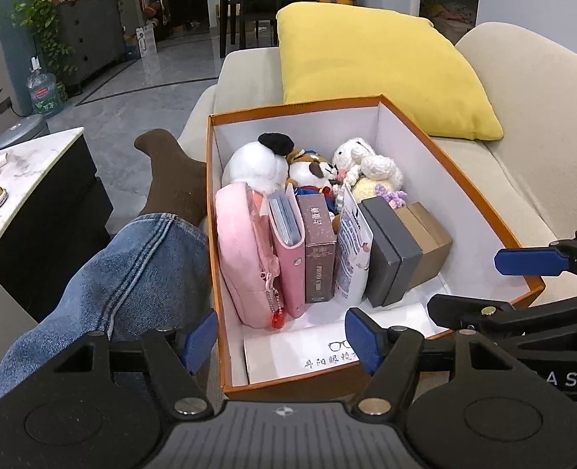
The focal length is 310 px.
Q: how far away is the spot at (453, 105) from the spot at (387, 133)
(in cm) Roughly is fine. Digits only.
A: 25
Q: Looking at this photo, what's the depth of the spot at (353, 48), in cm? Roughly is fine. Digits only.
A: 51
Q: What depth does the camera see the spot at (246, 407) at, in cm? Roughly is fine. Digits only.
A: 6
